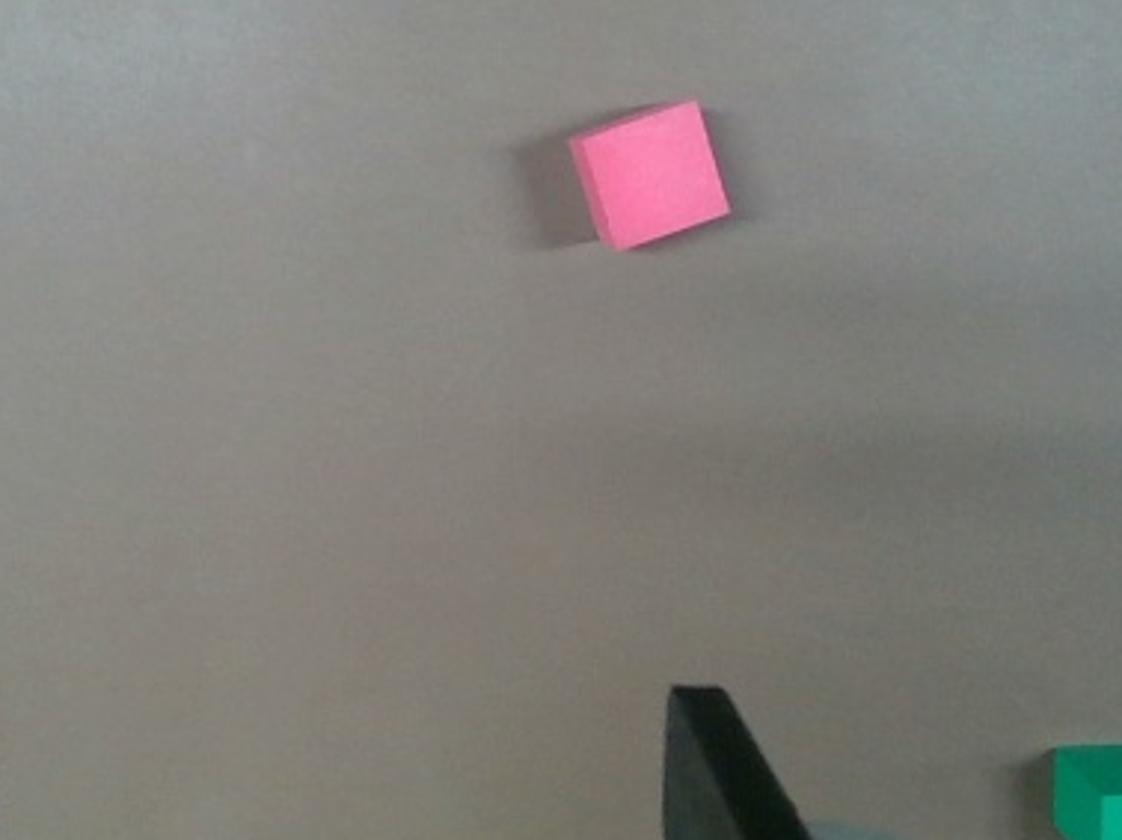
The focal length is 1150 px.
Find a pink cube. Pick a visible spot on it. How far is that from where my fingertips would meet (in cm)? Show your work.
Where the fingertips would meet: at (328, 750), depth ≈ 16.4 cm
Pink cube: at (651, 182), depth ≈ 56.9 cm
Ahead = object depth - fingertip depth = 56.9 - 16.4 = 40.5 cm
Right of the fingertips ≈ 13.4 cm
Down from the fingertips ≈ -12.8 cm
Straight-line distance = √(ahead² + right² + down²) = √(40.5² + 13.4² + (-12.8)²) = 44.5 cm
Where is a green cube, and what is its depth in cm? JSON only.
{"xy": [1120, 808], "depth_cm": 62.8}
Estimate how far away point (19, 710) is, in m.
0.693
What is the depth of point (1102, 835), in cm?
63.1
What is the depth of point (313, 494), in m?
0.664
